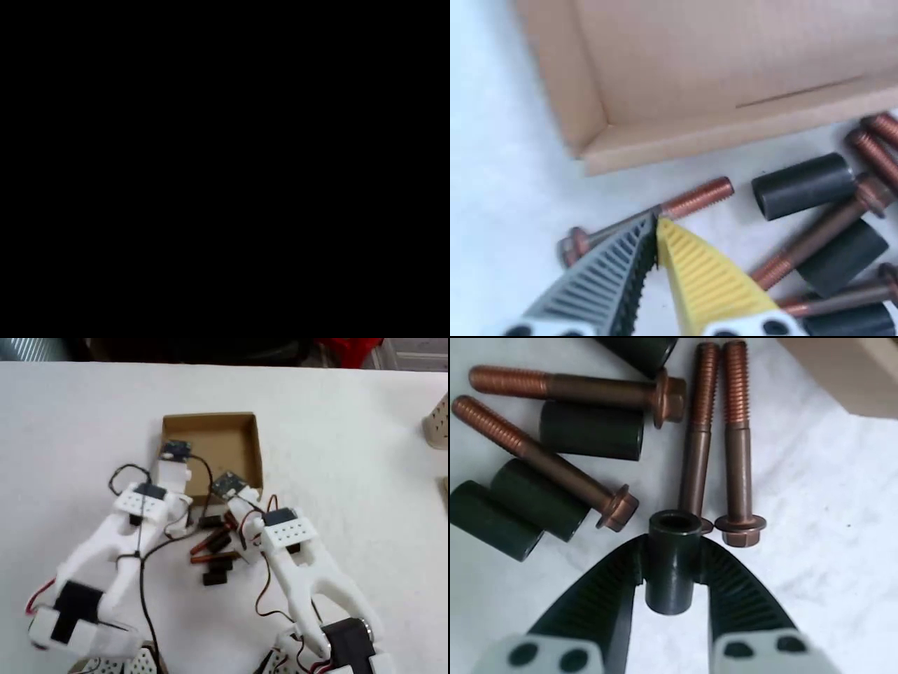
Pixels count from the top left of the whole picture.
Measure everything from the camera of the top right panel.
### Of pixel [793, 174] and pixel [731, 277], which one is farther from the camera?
pixel [793, 174]

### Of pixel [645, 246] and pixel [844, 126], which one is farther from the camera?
pixel [844, 126]

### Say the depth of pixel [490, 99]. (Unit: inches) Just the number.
5.1

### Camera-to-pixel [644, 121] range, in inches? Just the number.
5.0

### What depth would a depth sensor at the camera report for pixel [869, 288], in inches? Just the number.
5.5

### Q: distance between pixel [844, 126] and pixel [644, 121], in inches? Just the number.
3.3

